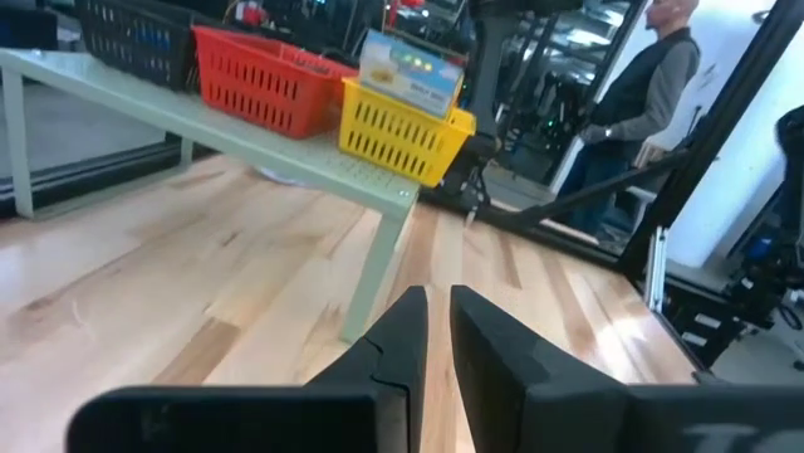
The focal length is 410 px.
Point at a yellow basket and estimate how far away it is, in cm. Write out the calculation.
Location: (395, 136)
Opposite edges: (341, 118), (457, 151)
Span in the image = √((457 - 341)² + (151 - 118)²) = 121 px
Physical span ≈ 9.9 cm
Depth = focal length × physical span / span in the image = 410 × 9.9 / 121 = 33.5 cm
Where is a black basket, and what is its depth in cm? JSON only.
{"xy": [138, 30], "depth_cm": 31.9}
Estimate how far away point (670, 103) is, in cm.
199.8
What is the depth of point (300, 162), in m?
0.291
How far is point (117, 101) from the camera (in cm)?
28.9
